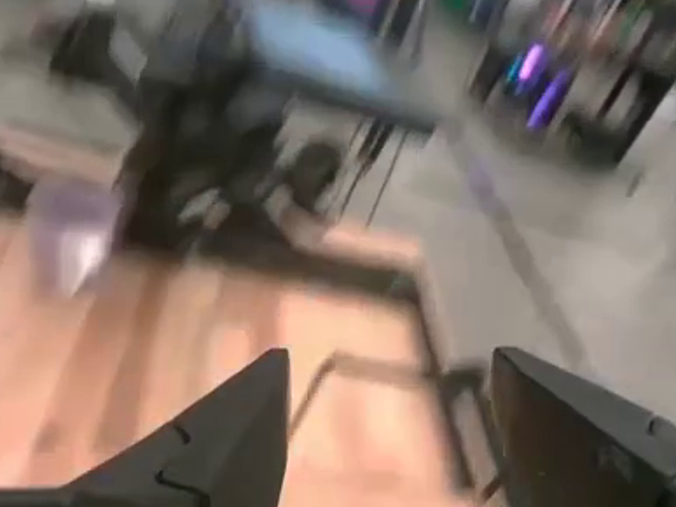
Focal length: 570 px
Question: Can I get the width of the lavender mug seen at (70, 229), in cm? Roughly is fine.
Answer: approx. 8 centimeters

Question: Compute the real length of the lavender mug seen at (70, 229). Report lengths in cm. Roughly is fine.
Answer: approx. 12 centimeters

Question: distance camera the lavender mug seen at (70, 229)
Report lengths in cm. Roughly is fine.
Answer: approx. 55 centimeters

